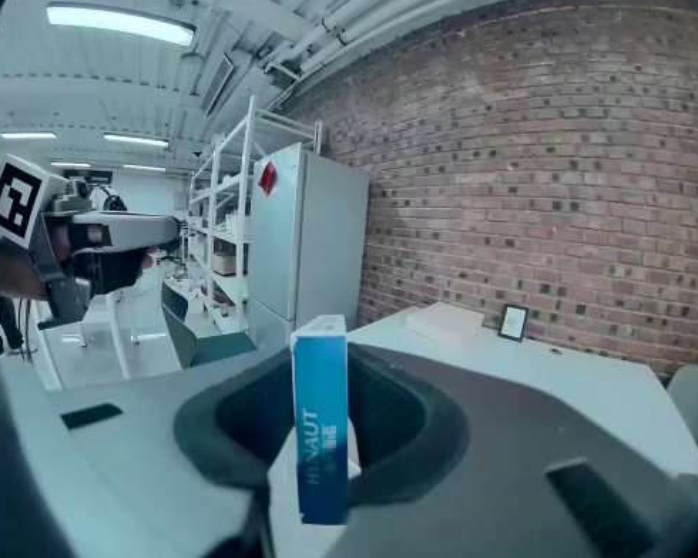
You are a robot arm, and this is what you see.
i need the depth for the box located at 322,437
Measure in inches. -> ~3.6 in
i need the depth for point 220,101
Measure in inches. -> ~66.4 in
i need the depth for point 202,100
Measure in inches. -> ~64.6 in
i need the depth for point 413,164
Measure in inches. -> ~42.6 in
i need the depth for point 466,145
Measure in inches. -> ~34.6 in
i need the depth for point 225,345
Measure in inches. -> ~43.8 in
